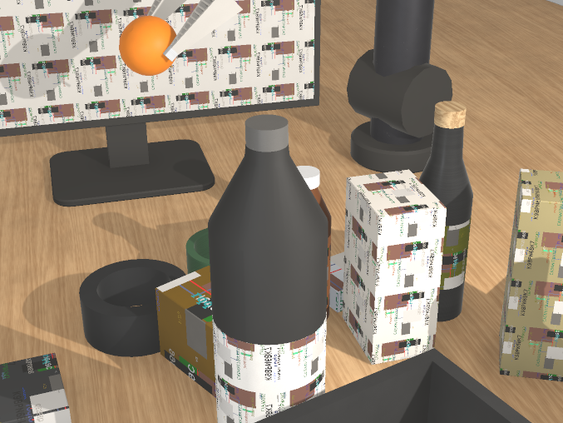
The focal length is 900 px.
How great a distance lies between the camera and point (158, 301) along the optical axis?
0.874m

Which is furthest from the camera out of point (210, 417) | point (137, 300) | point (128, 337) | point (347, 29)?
point (347, 29)

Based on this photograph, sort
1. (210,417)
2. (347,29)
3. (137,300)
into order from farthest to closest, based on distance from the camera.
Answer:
(347,29) → (137,300) → (210,417)

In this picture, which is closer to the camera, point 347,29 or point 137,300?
point 137,300

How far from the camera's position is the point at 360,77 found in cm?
128.2

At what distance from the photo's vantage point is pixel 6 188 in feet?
4.099

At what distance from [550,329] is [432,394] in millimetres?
189

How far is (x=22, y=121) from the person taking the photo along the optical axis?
1.211m

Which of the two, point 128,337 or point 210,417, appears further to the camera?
point 128,337

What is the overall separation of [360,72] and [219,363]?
2.266 feet

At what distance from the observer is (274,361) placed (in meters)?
0.664

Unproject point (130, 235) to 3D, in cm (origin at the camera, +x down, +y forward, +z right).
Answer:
(3.0, 112.8, -18.9)

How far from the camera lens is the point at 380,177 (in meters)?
0.886

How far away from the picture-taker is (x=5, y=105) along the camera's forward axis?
3.923 ft

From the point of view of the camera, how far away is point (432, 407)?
71.2 cm

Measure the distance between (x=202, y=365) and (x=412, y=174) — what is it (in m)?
0.276

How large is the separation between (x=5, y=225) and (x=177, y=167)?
0.254m

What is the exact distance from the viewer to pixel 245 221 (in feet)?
2.050

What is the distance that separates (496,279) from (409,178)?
0.219m

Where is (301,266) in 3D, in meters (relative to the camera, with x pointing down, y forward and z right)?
(0.038, 0.635, 0.014)

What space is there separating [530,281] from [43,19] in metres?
0.702

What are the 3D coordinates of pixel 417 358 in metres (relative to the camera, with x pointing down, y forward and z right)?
(0.114, 0.699, 0.106)
